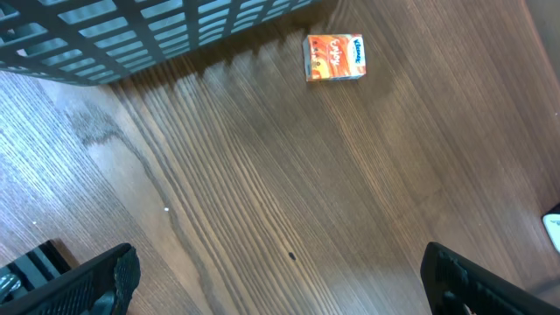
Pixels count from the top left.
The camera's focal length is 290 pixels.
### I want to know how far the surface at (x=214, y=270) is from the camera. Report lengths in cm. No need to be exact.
Roughly 35 cm

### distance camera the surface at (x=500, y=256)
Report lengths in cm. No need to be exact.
Roughly 44 cm

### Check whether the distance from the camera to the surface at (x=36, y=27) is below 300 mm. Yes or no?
Yes

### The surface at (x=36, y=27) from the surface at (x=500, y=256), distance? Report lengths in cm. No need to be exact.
Roughly 60 cm

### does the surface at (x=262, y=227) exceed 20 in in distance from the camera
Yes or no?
No

